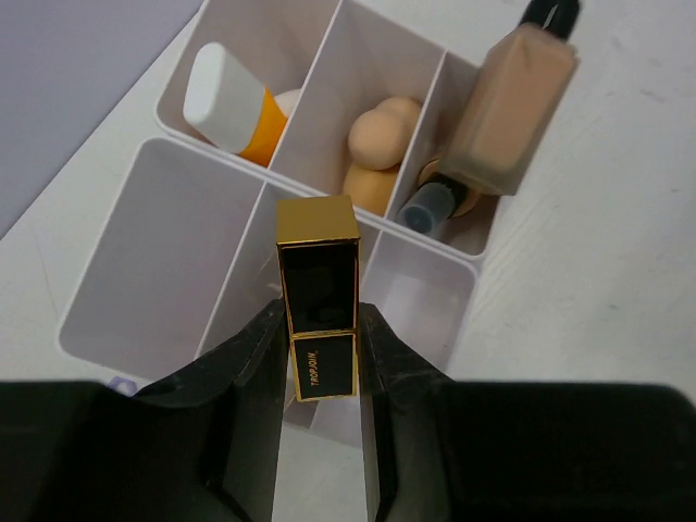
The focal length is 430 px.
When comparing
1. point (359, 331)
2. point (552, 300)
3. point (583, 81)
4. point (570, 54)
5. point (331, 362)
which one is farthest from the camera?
point (583, 81)

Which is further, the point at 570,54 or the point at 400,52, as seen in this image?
the point at 400,52

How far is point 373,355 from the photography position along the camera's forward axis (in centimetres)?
9.6

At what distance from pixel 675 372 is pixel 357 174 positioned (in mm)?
212

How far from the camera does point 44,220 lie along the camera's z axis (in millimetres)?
341

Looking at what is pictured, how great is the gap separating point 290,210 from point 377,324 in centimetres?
4.1

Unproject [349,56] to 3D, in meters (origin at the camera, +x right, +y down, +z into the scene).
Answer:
(0.005, -0.106, 0.216)

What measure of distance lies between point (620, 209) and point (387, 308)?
156mm

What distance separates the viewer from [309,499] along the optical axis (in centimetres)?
26.0

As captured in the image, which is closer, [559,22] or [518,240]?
[559,22]

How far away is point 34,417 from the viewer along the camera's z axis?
0.107 ft

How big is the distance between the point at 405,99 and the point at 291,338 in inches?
6.58

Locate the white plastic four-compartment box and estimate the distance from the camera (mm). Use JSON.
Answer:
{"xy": [132, 273], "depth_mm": 185}

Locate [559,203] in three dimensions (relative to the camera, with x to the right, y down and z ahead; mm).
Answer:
(139, -39, 269)

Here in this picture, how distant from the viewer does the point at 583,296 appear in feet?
0.836

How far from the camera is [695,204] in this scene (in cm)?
25.4

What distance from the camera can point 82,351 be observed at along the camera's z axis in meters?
0.166

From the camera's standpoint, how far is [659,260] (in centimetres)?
25.1
